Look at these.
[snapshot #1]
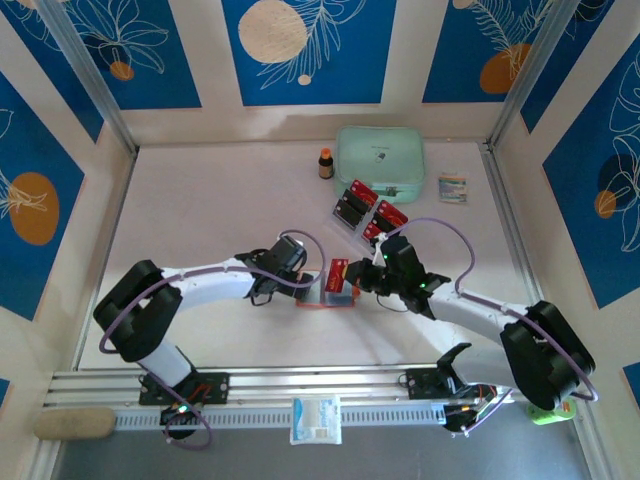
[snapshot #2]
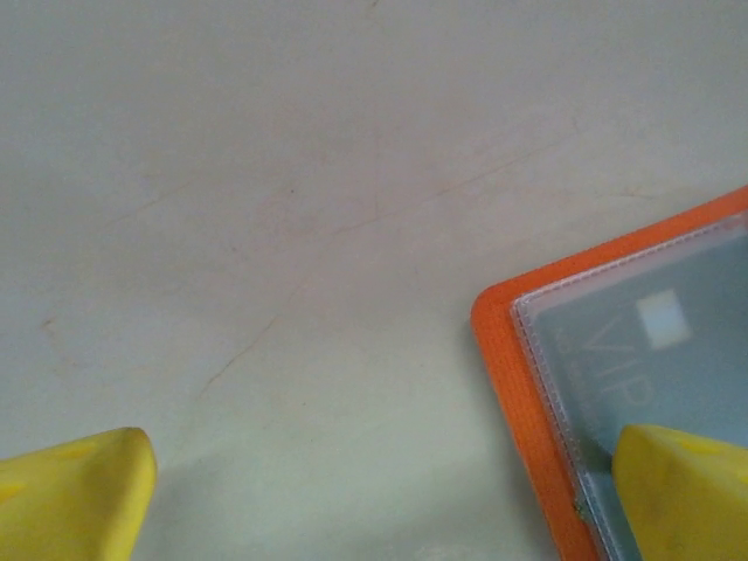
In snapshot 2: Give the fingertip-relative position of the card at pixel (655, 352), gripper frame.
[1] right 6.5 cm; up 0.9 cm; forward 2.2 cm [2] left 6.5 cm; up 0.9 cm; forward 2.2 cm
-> [1]
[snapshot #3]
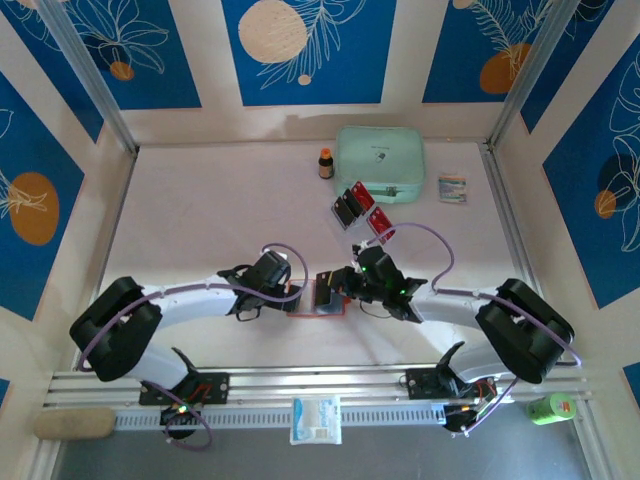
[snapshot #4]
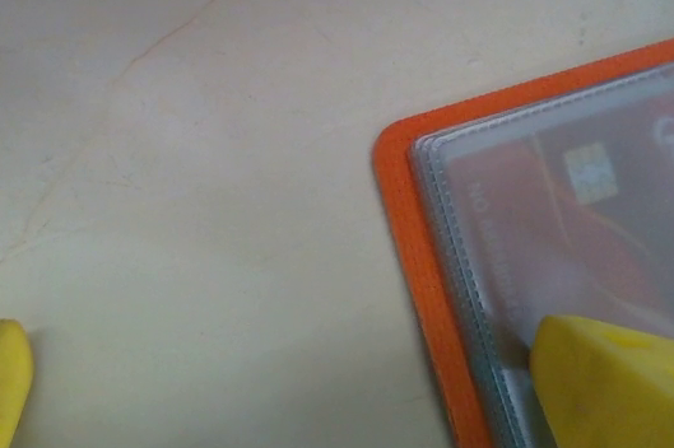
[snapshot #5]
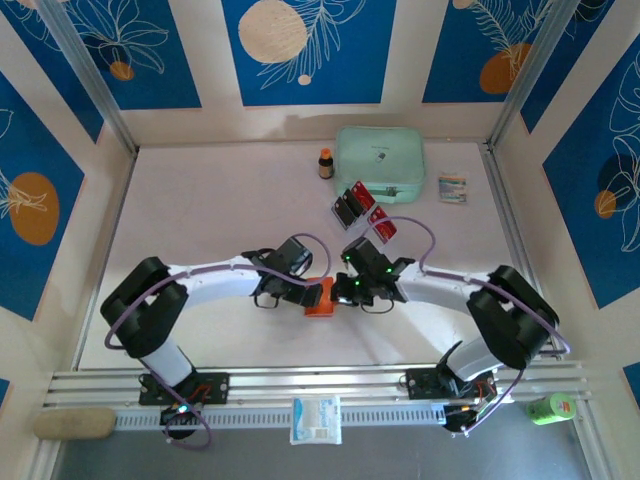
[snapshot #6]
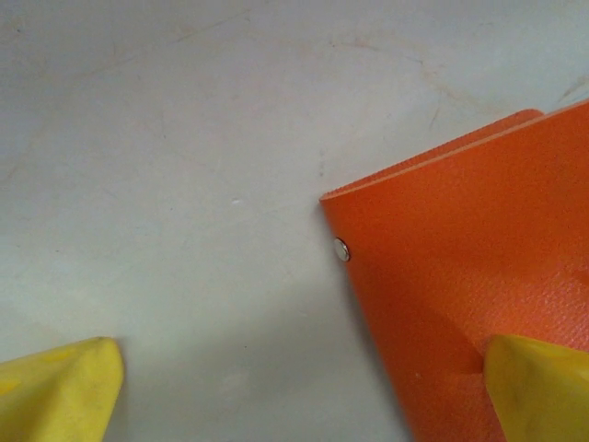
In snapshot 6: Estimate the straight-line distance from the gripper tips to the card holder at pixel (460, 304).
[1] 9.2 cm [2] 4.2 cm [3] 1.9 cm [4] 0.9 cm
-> [2]
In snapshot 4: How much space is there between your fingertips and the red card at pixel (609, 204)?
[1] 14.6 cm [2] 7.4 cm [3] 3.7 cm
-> [2]
